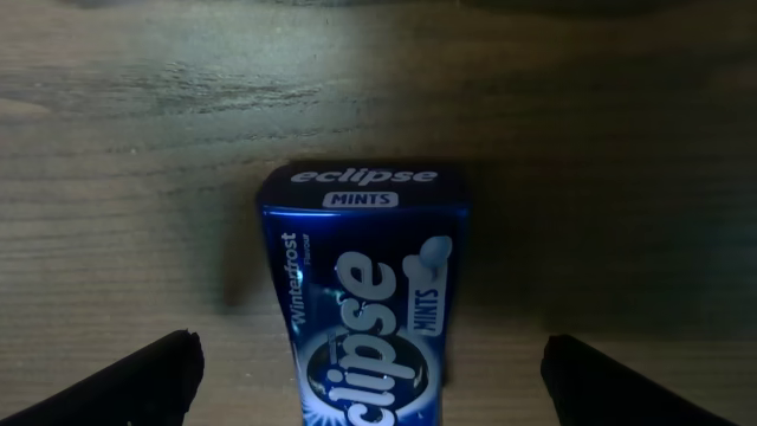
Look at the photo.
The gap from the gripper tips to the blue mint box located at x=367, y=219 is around 4.3 centimeters.
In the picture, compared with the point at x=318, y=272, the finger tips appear lower.
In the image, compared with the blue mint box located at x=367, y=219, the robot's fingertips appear lower.
